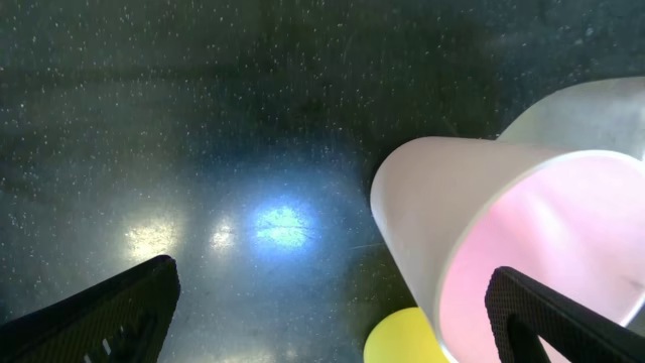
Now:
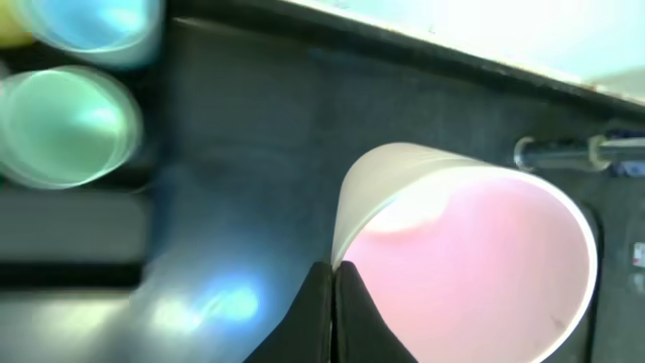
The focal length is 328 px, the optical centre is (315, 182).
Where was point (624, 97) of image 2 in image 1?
out of view
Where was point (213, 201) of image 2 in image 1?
[43, 233]
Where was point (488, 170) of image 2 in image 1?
moved
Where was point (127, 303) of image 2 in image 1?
out of view
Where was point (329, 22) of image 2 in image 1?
out of view
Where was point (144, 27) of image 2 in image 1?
out of view
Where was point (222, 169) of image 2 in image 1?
[32, 156]
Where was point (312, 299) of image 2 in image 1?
on the gripper
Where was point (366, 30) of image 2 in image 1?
out of view
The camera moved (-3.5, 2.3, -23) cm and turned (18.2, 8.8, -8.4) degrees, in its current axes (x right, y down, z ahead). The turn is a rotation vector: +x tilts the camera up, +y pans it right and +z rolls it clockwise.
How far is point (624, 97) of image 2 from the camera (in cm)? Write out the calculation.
Match in image 1: out of view, so can't triangulate
Depth by eye ≈ 44.4 cm
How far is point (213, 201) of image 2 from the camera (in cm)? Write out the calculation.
Match in image 1: (43, 233)
Lens distortion: small
With the camera's turn undone = (43, 233) rotated by (-18.2, -8.8, 8.4) degrees = (-105, 310)
Shift in x = -105 − 213 = -318 px
Pixels from centre = -105 − 315 = -420 px
Depth = (focal length × move right − pixels from centre × move ahead) / shift = (328 × (-3.5) − (-420) × (-23)) / (-318) = (-1148 − 9660) / (-318) = -10808 / (-318) = 34.0 cm
